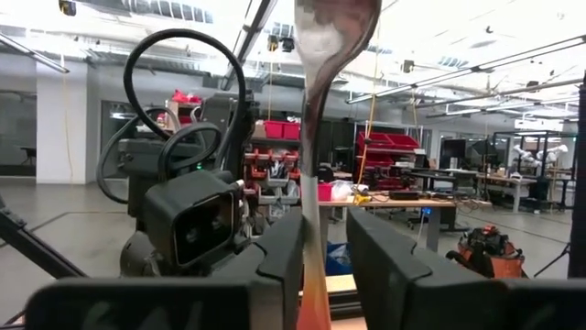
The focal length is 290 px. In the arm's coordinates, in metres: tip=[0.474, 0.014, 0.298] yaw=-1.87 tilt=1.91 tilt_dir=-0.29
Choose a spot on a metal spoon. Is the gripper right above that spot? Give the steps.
Metal spoon: at (316, 102)
Going straight down, the gripper lands at: (320, 297)
Error right in the picture ~ -0.005 m
Error up in the picture ~ -0.011 m (measured parallel to the ground, though from here the point appears above the landing spot)
Picture right, in the arm's axes = (cos(yaw), sin(yaw)) = (cos(-1.87), sin(-1.87)) = (-0.295, -0.956)
Picture up, in the arm's axes = (-sin(yaw), cos(yaw)) = (0.956, -0.295)
Move = error right * picture right + error up * picture up = -0.005 * (-0.295, -0.956) + (-0.011) * (0.956, -0.295) = (-0.009, 0.008) m
Target = tip + move = (0.474, 0.014) + (-0.009, 0.008) = (0.465, 0.022) m
Distance to move = sqrt((-0.009)**2 + 0.008**2) = 0.012 m
Lined up (within 0.02 m)? 0.012 < 0.02, so yes
